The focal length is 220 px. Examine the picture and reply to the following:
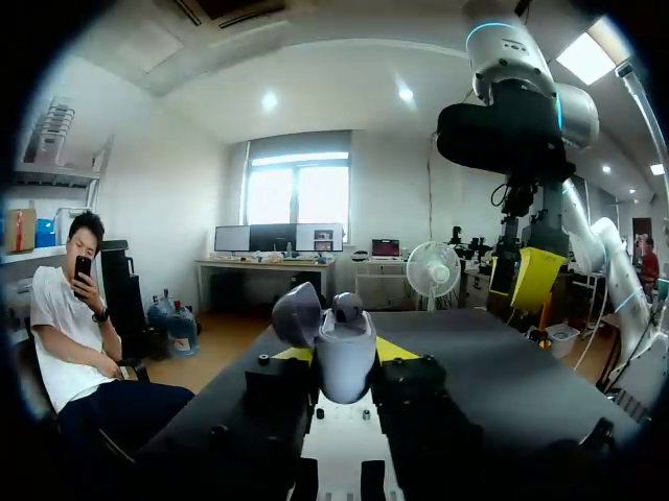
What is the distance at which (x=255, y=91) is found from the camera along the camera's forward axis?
1.684m

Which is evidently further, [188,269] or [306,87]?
[188,269]

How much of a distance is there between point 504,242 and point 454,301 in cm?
200.9

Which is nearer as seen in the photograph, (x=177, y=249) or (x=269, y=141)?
(x=177, y=249)

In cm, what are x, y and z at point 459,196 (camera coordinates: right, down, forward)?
(156.8, -80.1, 263.7)

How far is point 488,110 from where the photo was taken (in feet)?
0.381

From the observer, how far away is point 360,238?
2.846m

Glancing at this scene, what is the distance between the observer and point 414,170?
8.889ft

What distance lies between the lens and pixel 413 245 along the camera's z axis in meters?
2.759

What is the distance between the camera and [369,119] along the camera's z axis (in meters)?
2.443

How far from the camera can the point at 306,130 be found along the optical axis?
8.931 ft

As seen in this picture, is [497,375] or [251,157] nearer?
[497,375]

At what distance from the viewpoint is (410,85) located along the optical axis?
66.07 inches

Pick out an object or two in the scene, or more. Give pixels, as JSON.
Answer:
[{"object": "case", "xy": [345, 350]}]

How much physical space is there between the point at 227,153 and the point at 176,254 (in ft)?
5.818

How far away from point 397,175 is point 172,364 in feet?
10.609

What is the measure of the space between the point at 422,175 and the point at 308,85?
1.843 meters

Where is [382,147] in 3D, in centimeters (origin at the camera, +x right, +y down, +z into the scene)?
(51.8, -148.2, 274.0)
